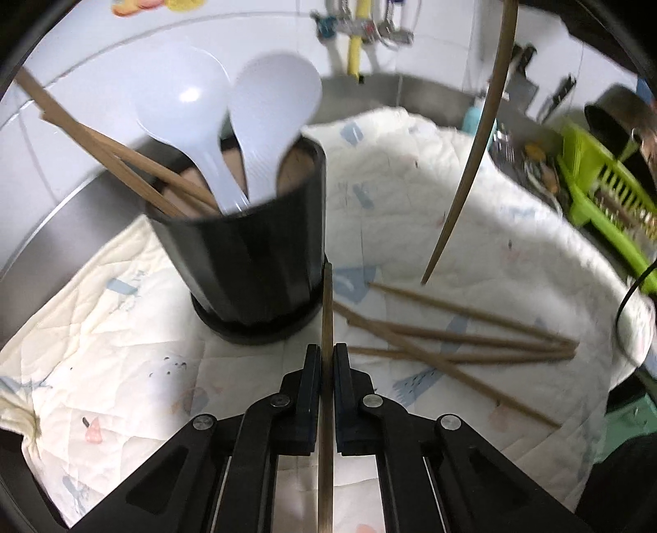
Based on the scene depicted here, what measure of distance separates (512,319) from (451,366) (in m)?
0.085

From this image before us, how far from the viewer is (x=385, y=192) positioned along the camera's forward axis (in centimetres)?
27.8

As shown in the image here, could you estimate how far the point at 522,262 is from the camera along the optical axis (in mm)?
222

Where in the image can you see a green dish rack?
(604, 181)

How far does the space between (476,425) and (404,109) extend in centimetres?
61.4

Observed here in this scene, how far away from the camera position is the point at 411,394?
151mm

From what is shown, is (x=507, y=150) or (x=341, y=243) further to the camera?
(x=507, y=150)

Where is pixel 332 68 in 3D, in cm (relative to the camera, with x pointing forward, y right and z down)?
(29.2, 0.6, -34.5)

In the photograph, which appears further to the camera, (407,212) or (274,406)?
(407,212)

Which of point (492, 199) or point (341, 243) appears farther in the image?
point (492, 199)

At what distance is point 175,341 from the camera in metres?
0.166

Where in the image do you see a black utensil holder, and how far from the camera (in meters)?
(255,254), 0.109 meters

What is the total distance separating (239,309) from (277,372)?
51 millimetres

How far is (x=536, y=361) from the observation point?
0.158 meters

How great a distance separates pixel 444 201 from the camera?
10.86 inches

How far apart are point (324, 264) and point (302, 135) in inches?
3.63

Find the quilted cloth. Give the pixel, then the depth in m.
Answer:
[123, 328], 0.167 m

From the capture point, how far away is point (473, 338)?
17.1 centimetres

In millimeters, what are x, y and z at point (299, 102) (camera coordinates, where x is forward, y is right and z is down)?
(129, -18, -115)

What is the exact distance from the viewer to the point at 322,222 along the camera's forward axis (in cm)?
13.9
